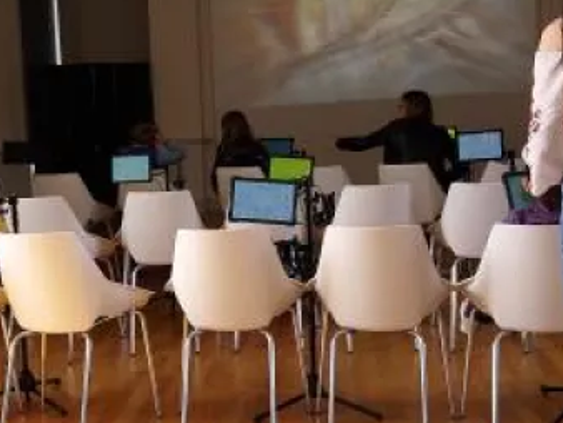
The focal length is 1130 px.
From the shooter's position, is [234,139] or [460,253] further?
[234,139]

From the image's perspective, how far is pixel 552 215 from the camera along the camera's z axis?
13.1 ft

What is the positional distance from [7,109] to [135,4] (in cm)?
373

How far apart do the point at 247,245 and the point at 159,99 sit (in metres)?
7.22

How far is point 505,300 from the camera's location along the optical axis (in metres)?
3.89

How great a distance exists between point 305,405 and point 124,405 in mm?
781

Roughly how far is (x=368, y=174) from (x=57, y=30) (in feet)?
15.1

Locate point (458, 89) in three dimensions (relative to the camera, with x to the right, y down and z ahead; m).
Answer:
(1.72, -1.19, 11.17)

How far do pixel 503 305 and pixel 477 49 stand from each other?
7.59 metres

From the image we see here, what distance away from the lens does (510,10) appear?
11.1 m

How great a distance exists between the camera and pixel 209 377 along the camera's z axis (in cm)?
524

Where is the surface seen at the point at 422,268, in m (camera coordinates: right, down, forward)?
(0.49, 0.20, 3.96)

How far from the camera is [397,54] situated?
11.2 meters

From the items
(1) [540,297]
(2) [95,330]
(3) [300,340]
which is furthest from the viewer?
(2) [95,330]

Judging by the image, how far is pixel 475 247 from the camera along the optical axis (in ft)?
18.8

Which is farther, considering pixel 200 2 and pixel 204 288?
pixel 200 2

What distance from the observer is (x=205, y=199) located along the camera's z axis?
436 inches

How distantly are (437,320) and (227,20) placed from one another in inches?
251

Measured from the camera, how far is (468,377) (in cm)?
506

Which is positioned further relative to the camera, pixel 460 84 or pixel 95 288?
pixel 460 84

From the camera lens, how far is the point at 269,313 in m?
4.08

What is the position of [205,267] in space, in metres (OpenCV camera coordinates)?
(-0.27, 0.20, 4.03)

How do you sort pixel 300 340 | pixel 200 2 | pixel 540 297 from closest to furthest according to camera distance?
pixel 540 297, pixel 300 340, pixel 200 2
